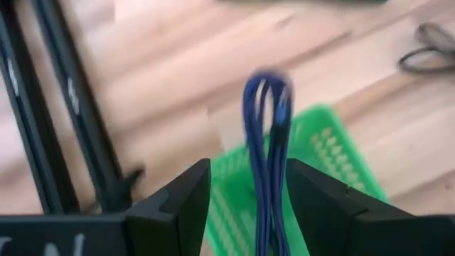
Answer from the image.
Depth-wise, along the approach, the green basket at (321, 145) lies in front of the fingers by 3 in.
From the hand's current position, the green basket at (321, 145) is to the right.
